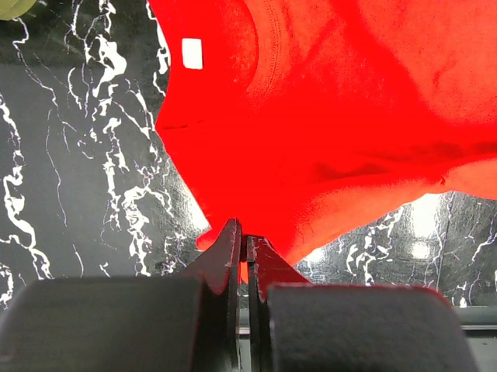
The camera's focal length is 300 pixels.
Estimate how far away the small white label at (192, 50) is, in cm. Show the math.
Physical size ≈ 2.7 cm
Edge pixels: (192, 39), (192, 68)
Size in the image = 68 - 39 = 29 px
Distance from the camera = focal length × physical size / size in the image = 300 × 2.7 / 29 = 27.9 cm
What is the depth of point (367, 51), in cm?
28.3
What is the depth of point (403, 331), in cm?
3.0
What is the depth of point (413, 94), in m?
0.292
